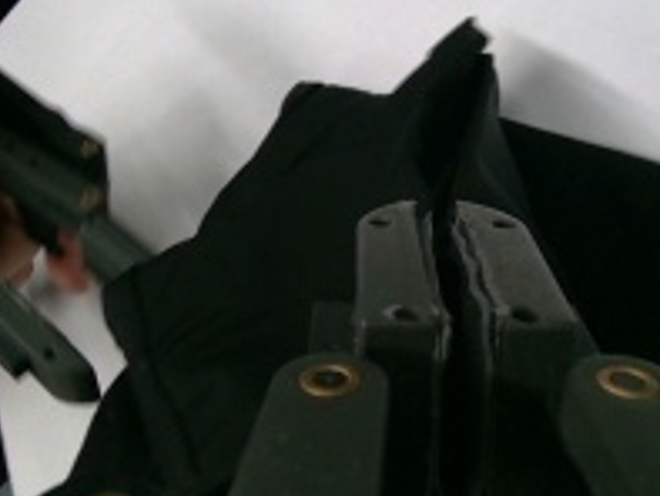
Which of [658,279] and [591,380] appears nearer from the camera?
[591,380]

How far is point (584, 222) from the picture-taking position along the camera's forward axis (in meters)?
0.175

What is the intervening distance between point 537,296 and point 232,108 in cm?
23.6

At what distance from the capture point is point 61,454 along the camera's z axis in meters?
0.278

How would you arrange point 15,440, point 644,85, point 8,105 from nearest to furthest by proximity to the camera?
point 644,85, point 8,105, point 15,440

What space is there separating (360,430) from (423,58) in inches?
7.77

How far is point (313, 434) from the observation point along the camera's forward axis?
0.205 feet

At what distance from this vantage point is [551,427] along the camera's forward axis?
0.245ft

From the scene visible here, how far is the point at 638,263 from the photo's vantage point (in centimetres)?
16.2

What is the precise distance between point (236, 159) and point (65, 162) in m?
0.062

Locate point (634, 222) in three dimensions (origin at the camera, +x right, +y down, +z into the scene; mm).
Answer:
(71, -6, 166)

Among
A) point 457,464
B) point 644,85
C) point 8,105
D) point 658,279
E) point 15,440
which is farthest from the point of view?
point 15,440

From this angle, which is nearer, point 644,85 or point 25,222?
point 644,85

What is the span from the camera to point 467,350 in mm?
85

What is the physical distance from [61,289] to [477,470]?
0.917ft

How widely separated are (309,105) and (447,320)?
0.596 feet

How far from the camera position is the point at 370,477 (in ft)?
0.184

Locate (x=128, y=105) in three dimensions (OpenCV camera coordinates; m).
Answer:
(-0.099, -0.071, 0.361)

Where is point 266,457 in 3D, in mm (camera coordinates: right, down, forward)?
(-5, 17, 60)

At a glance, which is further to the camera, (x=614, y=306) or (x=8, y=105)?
(x=8, y=105)

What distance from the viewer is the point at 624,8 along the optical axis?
196 mm

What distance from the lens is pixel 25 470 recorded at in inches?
11.40
